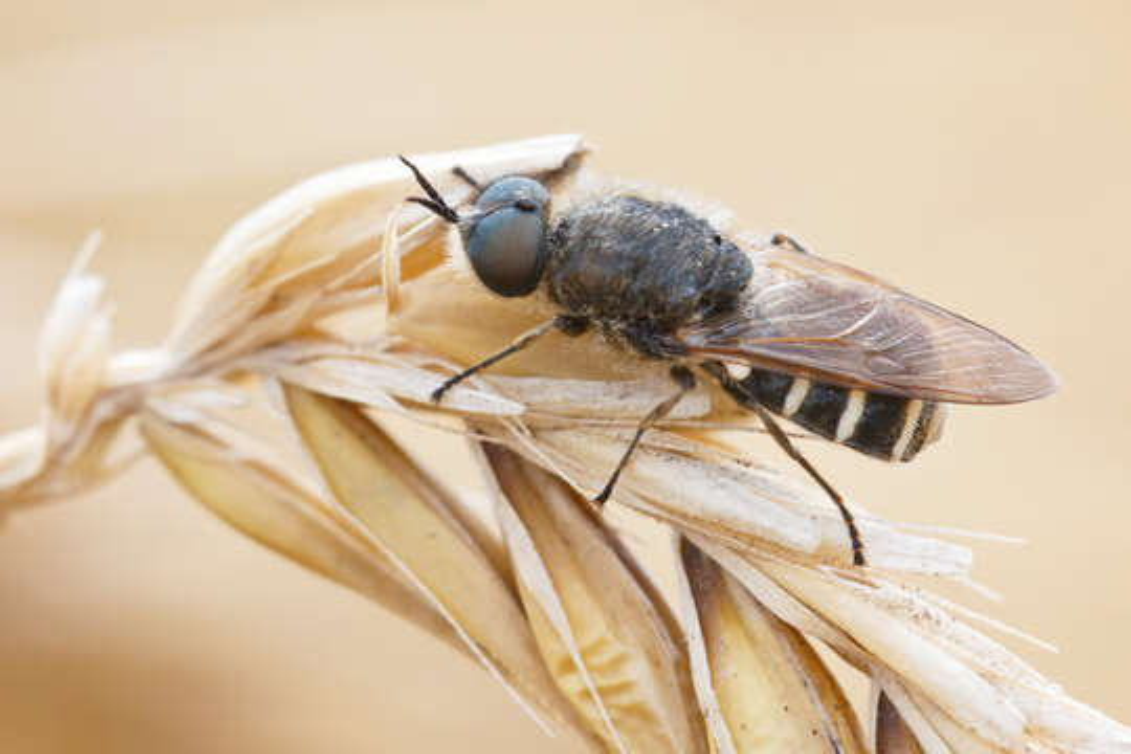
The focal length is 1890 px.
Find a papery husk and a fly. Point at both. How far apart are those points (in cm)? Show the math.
Papery husk: at (287, 516), depth ≈ 3.8 cm
Fly: at (740, 321), depth ≈ 4.0 cm
Difference across the image ≈ 1.0 cm
Depth difference = 4.0 - 3.8 = 0.2 cm
Straight-line distance = sqrt(difference across the image^2 + depth difference^2) = sqrt(1.0^2 + 0.2^2) = 1.0 cm
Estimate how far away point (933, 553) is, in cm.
3.2
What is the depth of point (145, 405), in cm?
3.8
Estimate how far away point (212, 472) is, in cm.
3.8
